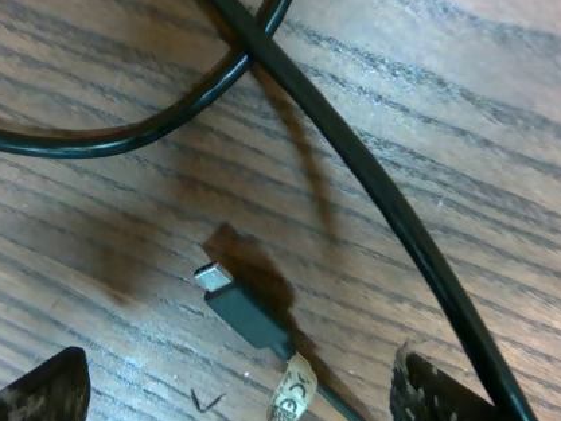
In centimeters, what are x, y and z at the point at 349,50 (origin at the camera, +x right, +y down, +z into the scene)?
(1.6, -3.7, 10.3)

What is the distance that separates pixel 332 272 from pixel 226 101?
0.051 metres

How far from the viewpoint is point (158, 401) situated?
0.118m

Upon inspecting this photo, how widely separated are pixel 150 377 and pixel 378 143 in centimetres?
8.6

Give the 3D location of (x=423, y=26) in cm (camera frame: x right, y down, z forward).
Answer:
(3.3, -4.2, 10.4)

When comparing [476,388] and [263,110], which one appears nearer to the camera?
[263,110]

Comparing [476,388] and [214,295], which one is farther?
[476,388]

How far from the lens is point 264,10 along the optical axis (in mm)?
97

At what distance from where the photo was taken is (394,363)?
12.4 centimetres

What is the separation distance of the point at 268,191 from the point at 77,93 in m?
0.050

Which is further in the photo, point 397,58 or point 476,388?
point 476,388

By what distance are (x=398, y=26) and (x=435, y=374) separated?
76 mm

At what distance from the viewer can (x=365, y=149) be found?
0.087 m

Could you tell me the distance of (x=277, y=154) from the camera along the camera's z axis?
10.6 cm

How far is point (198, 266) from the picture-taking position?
0.110 m

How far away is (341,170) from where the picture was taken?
109mm

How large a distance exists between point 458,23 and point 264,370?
99mm

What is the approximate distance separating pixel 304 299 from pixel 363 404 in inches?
1.49

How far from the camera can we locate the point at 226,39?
9.9cm

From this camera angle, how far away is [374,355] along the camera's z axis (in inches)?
4.82

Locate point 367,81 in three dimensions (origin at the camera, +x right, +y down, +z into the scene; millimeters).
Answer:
(20, -30, 105)
